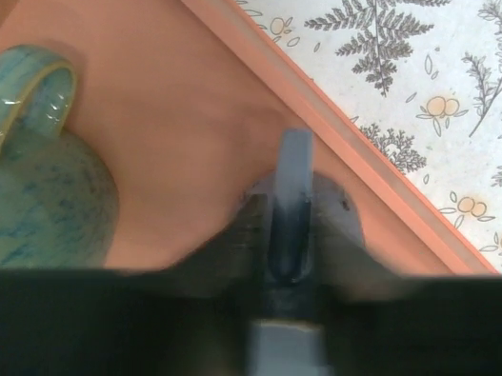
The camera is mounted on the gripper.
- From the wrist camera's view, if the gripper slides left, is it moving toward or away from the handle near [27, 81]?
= toward
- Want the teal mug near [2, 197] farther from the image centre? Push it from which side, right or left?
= right
